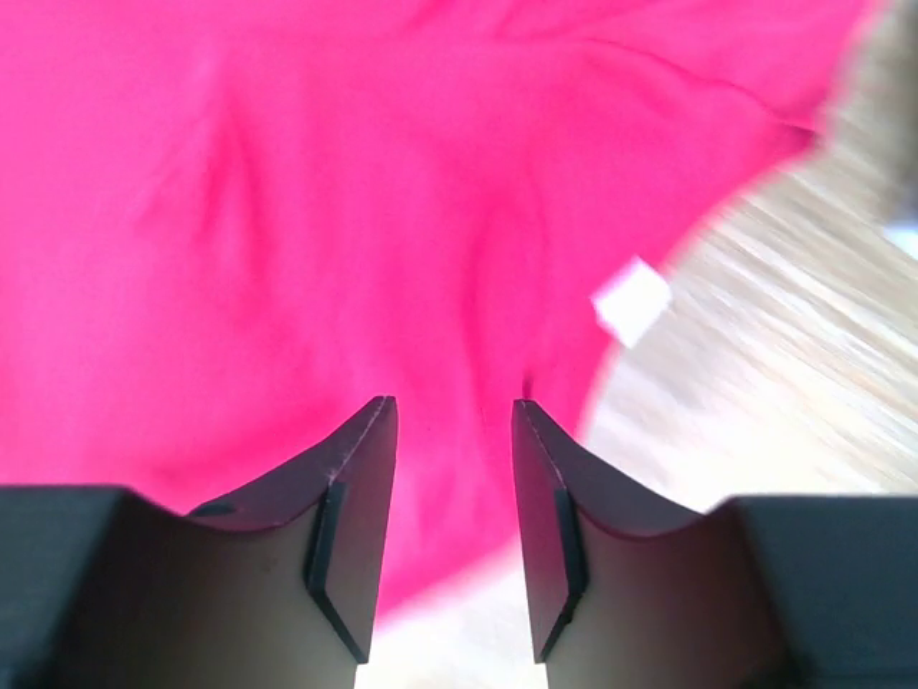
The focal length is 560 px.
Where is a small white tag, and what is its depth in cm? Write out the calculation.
Position in the image: (636, 297)
Opposite edges: (606, 329), (656, 273)
Span in the image = √((656 - 606)² + (329 - 273)²) = 75 px
Real span ≈ 3.2 cm
Depth = focal length × real span / span in the image = 560 × 3.2 / 75 = 23.9 cm
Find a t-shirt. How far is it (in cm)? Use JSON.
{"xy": [284, 211], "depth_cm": 22.1}
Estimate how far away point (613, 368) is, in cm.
24.9
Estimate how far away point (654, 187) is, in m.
0.23
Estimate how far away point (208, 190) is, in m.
0.22
